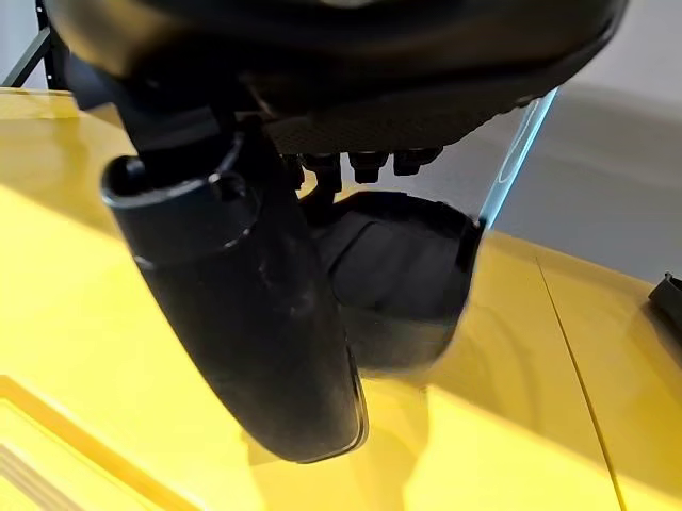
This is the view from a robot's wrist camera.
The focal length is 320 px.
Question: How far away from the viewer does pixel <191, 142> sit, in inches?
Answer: 2.1 inches.

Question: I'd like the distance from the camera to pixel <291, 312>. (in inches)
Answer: 2.8 inches.

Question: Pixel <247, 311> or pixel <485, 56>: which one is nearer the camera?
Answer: Pixel <485, 56>.

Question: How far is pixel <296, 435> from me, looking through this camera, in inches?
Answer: 3.5 inches.

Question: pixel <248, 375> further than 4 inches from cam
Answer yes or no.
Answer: No.

